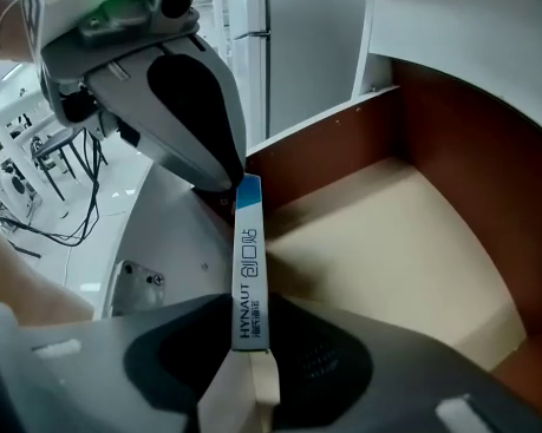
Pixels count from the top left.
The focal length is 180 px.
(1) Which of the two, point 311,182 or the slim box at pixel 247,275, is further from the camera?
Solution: Point 311,182 is deeper.
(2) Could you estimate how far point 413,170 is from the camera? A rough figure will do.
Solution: Approximately 205 mm.
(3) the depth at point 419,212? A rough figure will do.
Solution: Roughly 177 mm from the viewpoint.
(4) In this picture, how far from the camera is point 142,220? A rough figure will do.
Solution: It's roughly 119 mm from the lens.
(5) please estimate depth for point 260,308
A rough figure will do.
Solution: It's 104 mm away.
